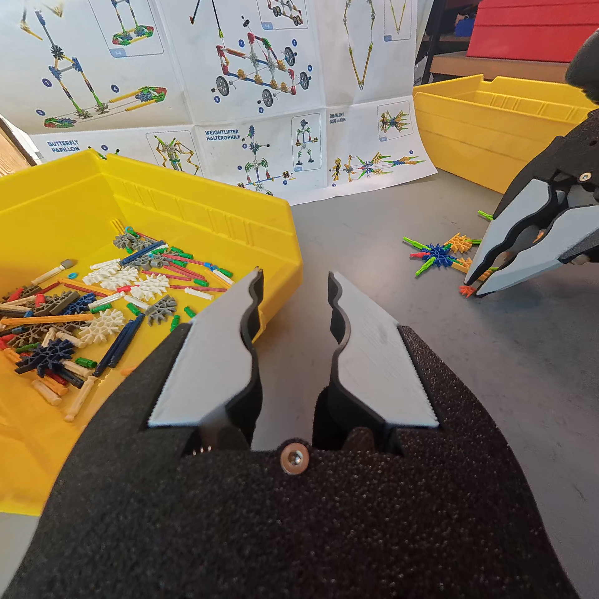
[request] If you stretched a string from the yellow bin at x=201, y=214 straight to pixel x=73, y=81, how long would it be?
a) 11.5cm
b) 7.0cm
c) 19.0cm
[reply] c
[request] Can you tell how much farther the camera is from the big folded instruction sheet at x=259, y=97 than from the yellow bin at x=201, y=214?
a) 1.3cm
b) 7.1cm
c) 4.0cm
d) 2.2cm
[reply] b
[request] Compute the depth of pixel x=73, y=81 in camera coordinates.
a) 14.3cm
b) 25.8cm
[reply] b
[request] How far is pixel x=136, y=422 from where the picture was taken?
a) 3.2cm
b) 6.3cm
[reply] b
[request] How far is the build at x=438, y=256 located from pixel x=277, y=201?
a) 10.4cm
b) 20.4cm
[reply] b
[request] Is pixel x=141, y=543 nearer the camera than the build at x=438, y=256, or is it the reverse?
a) pixel x=141, y=543
b) the build at x=438, y=256
[reply] a
[request] How much distance lies between pixel x=136, y=422 and the big folded instruction sheet at x=259, y=97, point to point?
a) 13.0cm
b) 18.9cm
c) 27.3cm
d) 39.5cm
[reply] d
[request] What's the camera's distance to pixel x=139, y=83?
a) 41.6cm
b) 27.5cm
[reply] b
